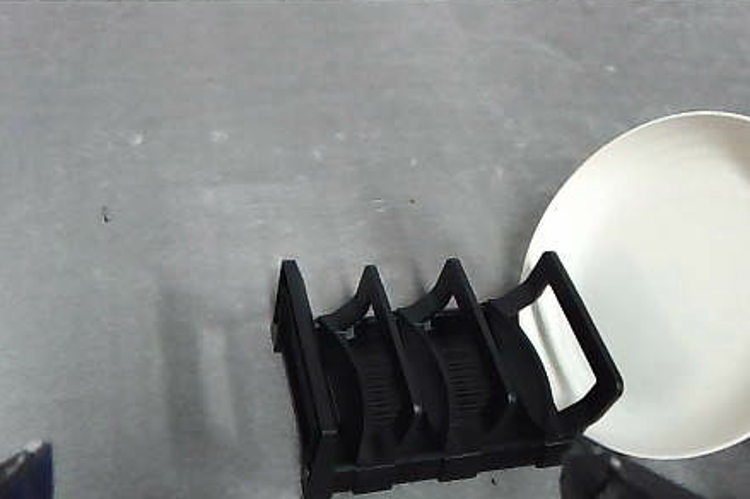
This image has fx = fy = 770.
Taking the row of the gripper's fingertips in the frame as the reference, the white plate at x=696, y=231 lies above it.
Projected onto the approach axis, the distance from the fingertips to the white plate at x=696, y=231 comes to 334 mm.
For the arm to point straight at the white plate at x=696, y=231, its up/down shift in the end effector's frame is 47 mm down.
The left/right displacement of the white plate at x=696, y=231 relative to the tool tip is 227 mm right.
